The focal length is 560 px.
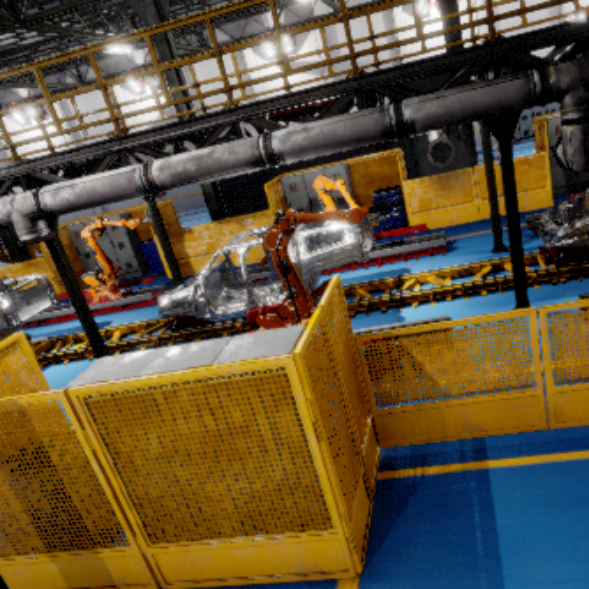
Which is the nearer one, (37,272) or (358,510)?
(358,510)

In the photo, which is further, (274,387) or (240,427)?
(240,427)

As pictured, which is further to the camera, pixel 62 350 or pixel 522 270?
pixel 62 350

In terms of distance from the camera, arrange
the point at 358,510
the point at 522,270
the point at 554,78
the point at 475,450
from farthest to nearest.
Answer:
the point at 522,270
the point at 554,78
the point at 475,450
the point at 358,510

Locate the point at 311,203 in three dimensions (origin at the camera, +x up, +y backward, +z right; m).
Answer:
(2.81, -18.46, 0.63)

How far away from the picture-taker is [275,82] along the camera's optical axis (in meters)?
32.2

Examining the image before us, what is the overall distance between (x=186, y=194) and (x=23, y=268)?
16324mm

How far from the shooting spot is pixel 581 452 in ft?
18.2

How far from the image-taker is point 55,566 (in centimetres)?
565

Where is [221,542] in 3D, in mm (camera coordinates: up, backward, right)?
(-2280, -5051, -655)

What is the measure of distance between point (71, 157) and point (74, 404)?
6.48 m

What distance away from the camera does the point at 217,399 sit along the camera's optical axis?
4.55 meters

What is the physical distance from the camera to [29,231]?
33.5 ft

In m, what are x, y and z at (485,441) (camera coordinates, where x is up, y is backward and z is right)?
(-1.71, -6.19, 2.22)

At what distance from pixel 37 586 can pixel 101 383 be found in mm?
2718

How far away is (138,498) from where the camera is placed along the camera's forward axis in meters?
5.31

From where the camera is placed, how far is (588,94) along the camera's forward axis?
7.52 m

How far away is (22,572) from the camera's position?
228 inches

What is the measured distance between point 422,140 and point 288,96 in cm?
1364

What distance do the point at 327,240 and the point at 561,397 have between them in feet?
24.2

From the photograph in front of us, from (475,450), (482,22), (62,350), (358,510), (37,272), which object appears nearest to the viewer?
(358,510)

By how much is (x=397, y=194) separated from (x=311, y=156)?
884 cm

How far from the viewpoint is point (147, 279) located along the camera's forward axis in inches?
667
